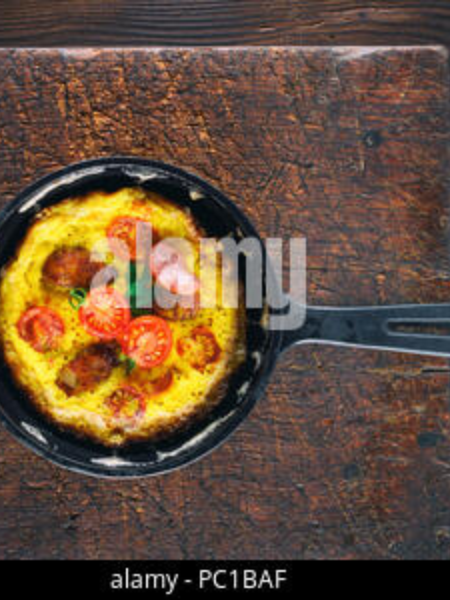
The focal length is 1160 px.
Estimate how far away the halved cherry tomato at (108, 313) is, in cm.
59.9
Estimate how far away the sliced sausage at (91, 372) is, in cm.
61.1
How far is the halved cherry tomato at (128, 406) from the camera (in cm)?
61.5
